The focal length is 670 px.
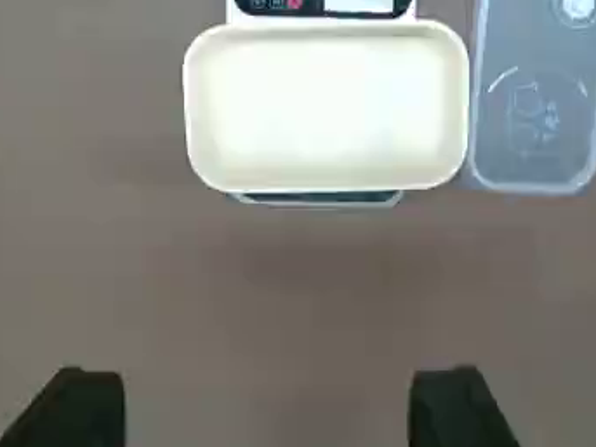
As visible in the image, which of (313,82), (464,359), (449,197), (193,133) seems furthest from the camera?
(464,359)

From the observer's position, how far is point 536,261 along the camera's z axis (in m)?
0.589

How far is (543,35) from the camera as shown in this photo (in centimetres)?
53.0

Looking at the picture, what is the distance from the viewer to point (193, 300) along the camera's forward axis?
61.3cm

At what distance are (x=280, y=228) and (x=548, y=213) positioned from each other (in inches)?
9.12

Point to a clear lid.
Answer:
[544,75]

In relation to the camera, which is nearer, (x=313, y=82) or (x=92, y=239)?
(x=313, y=82)

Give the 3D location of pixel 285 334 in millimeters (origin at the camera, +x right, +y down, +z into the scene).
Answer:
(-11, 100, 620)

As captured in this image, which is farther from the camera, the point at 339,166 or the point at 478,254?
the point at 478,254

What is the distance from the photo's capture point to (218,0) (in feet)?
1.754

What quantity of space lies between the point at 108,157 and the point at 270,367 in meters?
0.239

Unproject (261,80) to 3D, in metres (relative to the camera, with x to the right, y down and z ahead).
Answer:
(-0.028, -0.111, 0.514)

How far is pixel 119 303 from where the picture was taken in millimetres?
617

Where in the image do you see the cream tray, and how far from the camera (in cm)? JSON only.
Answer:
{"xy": [327, 100], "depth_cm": 51.2}

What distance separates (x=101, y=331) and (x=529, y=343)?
0.388 metres

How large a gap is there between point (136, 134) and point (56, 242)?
0.406 ft

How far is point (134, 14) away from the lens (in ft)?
1.775

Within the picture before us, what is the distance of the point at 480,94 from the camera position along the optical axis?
54.7 centimetres

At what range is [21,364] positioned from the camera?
2.099ft
